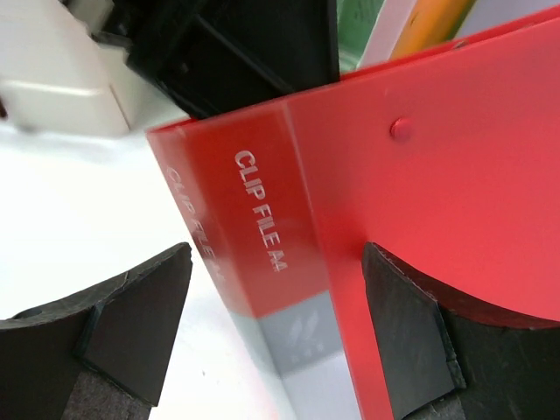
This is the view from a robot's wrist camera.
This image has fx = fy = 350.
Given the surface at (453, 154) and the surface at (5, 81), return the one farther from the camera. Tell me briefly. the surface at (5, 81)
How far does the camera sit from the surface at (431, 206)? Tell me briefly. About 5.7 inches.
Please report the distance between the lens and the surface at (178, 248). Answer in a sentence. The surface at (178, 248) sits about 5.3 inches away.
